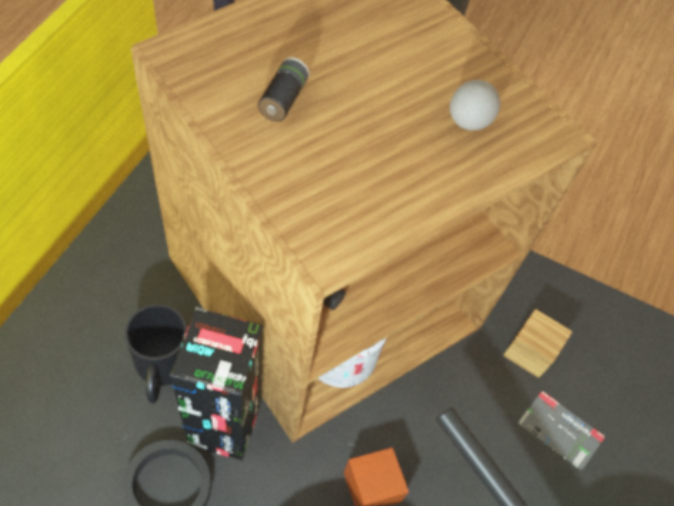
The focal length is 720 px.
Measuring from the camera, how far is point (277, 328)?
656 mm

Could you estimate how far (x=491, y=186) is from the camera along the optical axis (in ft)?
1.98

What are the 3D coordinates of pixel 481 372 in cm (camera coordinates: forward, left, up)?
(90.0, -17.7, -14.8)

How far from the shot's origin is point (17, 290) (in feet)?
3.23

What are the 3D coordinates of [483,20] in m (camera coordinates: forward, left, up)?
(2.288, -0.432, 0.689)

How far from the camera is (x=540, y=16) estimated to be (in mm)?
2320

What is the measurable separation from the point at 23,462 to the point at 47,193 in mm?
367

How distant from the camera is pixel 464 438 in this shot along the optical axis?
0.73 meters

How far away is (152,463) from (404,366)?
32.4 centimetres

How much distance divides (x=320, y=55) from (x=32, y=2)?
6.040 ft

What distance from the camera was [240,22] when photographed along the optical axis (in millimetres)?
679

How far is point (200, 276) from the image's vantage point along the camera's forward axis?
0.83 m

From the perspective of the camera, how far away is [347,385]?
33.53 inches

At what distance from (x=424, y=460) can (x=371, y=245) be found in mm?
373

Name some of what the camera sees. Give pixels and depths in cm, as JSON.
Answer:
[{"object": "cube", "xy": [374, 480], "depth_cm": 76.2}, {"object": "block", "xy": [537, 343], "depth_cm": 87.4}, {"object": "card", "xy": [561, 430], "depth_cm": 86.9}]
